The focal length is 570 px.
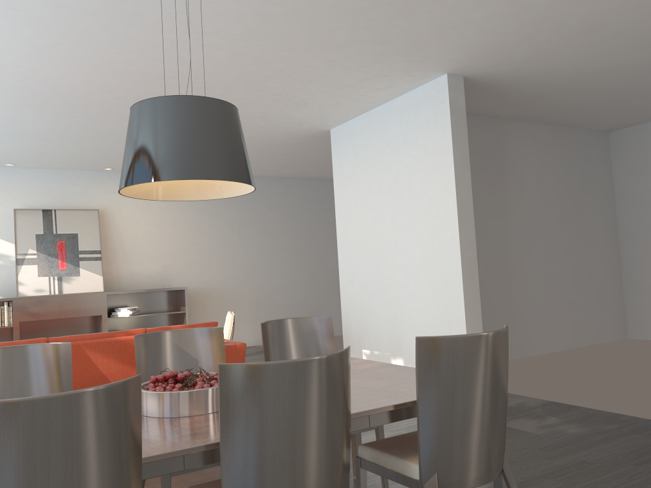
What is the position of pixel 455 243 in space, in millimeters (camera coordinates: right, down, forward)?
(1279, -6, 5627)

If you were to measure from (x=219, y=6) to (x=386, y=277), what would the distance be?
143 inches

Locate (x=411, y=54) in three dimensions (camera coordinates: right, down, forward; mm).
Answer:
(773, -1702, 5123)

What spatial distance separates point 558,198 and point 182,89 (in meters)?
5.32

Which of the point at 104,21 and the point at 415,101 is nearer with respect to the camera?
the point at 104,21

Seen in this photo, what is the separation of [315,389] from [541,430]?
302 cm

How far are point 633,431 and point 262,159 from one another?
21.8 ft

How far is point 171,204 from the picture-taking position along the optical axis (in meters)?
9.95

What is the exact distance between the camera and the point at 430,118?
5891mm

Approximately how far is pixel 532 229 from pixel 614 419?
376 cm

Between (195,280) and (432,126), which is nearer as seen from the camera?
(432,126)

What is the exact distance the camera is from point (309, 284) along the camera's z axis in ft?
36.8

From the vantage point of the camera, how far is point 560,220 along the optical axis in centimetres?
800

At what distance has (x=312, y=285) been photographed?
36.9 ft

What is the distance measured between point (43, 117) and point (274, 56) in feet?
9.90

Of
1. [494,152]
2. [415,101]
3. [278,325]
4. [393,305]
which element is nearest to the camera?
[278,325]

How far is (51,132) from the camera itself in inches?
272

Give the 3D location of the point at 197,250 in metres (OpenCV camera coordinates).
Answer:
(-2.27, 0.11, 10.12)

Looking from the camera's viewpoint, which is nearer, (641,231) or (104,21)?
(104,21)

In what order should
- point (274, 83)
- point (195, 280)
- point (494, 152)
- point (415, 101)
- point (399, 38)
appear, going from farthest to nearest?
point (195, 280) > point (494, 152) > point (415, 101) > point (274, 83) > point (399, 38)

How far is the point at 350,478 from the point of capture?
341cm

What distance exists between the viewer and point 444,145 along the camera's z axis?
18.8 feet

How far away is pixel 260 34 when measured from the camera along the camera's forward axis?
14.8ft
